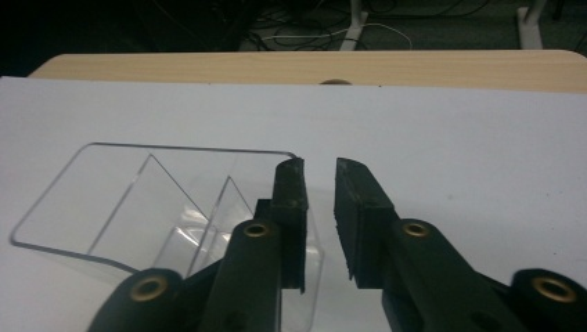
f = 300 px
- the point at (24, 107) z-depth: 420 mm
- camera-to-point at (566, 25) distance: 1248 mm
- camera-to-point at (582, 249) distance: 180 mm
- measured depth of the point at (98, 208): 272 mm
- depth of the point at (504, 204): 205 mm
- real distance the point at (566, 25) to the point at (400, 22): 664 mm
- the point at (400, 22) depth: 1502 mm
